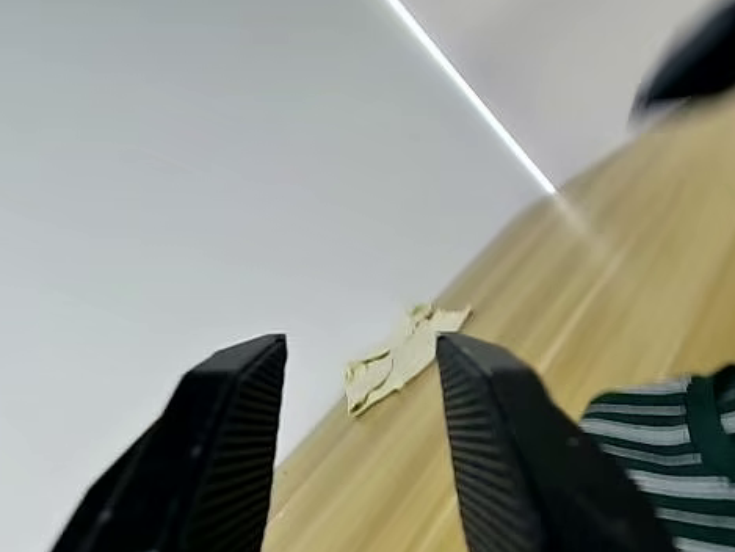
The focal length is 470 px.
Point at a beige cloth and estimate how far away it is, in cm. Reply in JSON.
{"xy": [391, 367], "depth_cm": 72.9}
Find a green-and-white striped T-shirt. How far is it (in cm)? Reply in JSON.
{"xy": [732, 450], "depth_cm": 22.3}
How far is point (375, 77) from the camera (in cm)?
88.8
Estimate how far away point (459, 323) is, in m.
0.70
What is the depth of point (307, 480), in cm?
61.1
